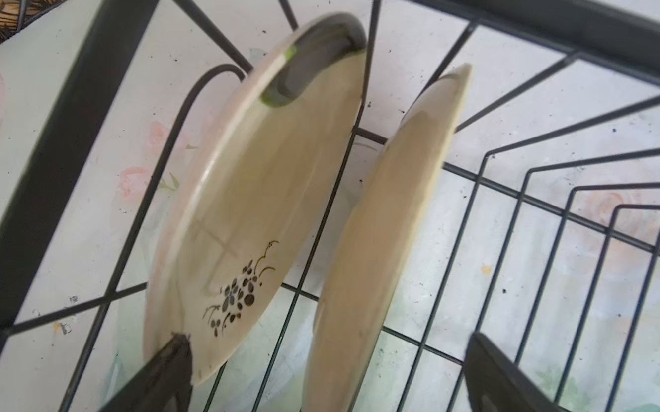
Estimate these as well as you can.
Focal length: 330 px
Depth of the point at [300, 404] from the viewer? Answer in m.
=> It's 0.23 metres away.
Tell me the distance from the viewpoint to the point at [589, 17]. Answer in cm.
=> It's roughly 7 centimetres from the lens.
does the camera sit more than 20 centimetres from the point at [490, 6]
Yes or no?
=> no
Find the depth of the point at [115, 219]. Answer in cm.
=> I'd estimate 24 centimetres.
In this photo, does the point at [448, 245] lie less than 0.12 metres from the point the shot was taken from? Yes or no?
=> no
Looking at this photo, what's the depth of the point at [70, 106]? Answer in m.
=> Its depth is about 0.08 metres.
